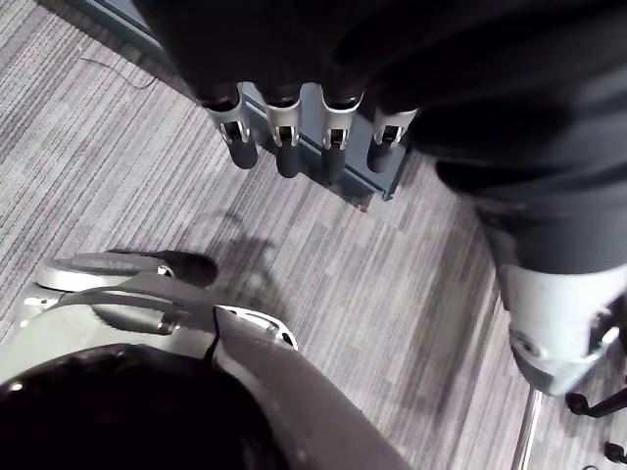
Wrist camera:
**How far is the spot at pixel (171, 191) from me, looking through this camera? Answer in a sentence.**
From where the picture was taken, the spot at pixel (171, 191) is about 21.3 inches away.

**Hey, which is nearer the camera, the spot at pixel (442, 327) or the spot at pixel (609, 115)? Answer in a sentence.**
Out of the spot at pixel (442, 327) and the spot at pixel (609, 115), closest to the camera is the spot at pixel (609, 115).

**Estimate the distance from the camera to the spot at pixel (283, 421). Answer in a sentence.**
The spot at pixel (283, 421) has a depth from the camera of 4.0 inches.

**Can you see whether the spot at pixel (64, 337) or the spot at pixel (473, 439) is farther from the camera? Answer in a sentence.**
Of the spot at pixel (64, 337) and the spot at pixel (473, 439), the more remote from the camera is the spot at pixel (473, 439).

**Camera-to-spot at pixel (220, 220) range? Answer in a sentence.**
Relative to the camera, the spot at pixel (220, 220) sits at a depth of 22.4 inches.

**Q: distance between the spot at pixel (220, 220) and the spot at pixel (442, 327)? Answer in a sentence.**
From the spot at pixel (220, 220) to the spot at pixel (442, 327) it is 22.8 inches.

